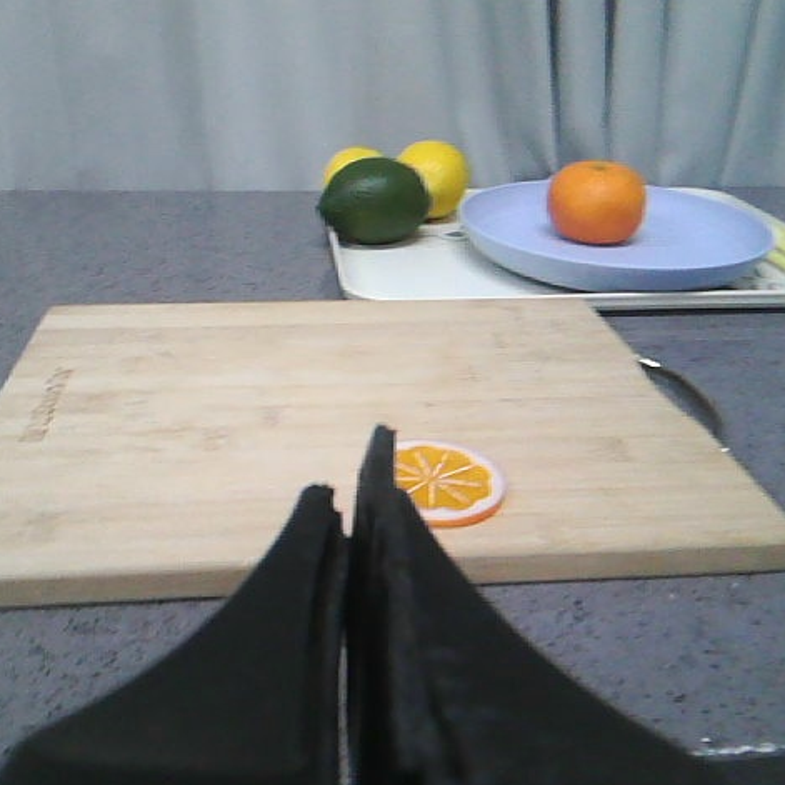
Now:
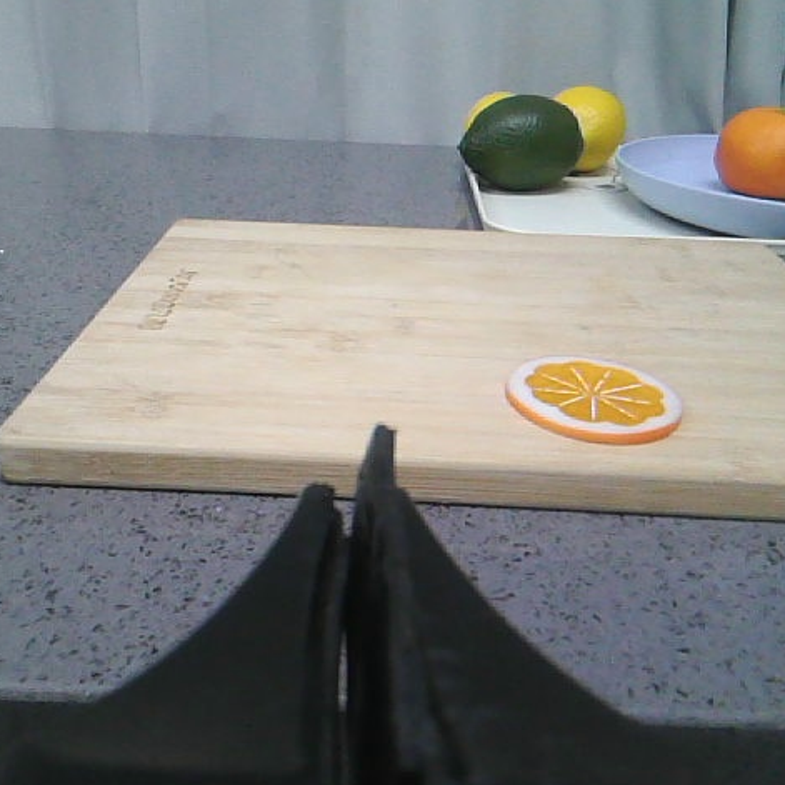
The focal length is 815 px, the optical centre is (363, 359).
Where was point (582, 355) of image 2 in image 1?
[425, 437]
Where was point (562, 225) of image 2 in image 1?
[415, 282]
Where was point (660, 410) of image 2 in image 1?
[487, 492]
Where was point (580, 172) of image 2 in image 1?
[433, 219]
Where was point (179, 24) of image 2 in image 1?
[37, 85]
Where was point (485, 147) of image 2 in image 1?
[342, 208]
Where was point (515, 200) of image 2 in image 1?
[373, 258]
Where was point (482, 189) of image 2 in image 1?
[343, 245]
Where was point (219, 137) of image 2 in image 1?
[86, 191]
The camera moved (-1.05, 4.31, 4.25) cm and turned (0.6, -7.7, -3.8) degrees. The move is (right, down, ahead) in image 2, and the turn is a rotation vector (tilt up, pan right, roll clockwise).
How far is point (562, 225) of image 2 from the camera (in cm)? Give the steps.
Same point in image 1: (415, 282)
Lens distortion: small
Without the rotation = (415, 282) rotated by (-0.6, 7.7, 3.8) degrees = (531, 297)
Disparity in y = 297 - 225 = 72 px
Pixels from centre = 297 - 359 = -62 px
Depth = (focal length * move down - pixels from centre * move ahead) / disparity = (815 * 4.31 - (-62) * 4.25) / 72 = (3512.65 - (-263.5)) / 72 = 3776.15 / 72 = 52.4 cm
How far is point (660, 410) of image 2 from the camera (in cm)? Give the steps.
Same point in image 1: (487, 492)
Lens distortion: small
Without the rotation = (487, 492) rotated by (-0.6, 7.7, 3.8) degrees = (593, 517)
Disparity in y = 517 - 410 = 107 px
Pixels from centre = 517 - 359 = 158 px
Depth = (focal length * move down - pixels from centre * move ahead) / disparity = (815 * 4.31 - 158 * 4.25) / 107 = (3512.65 - 671.5) / 107 = 2841.15 / 107 = 26.6 cm
